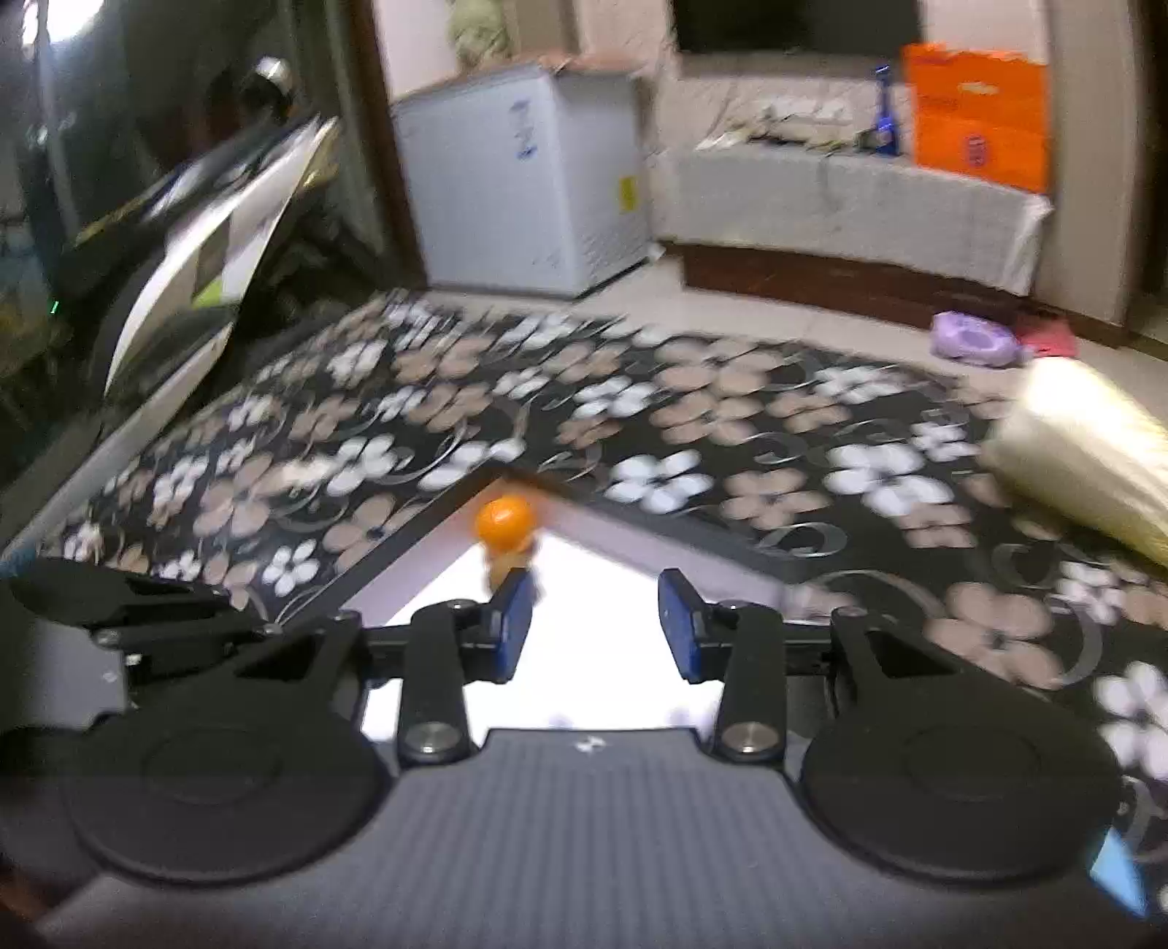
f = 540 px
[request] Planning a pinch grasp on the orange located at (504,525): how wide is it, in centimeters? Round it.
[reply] 3 cm
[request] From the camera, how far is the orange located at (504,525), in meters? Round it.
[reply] 0.27 m
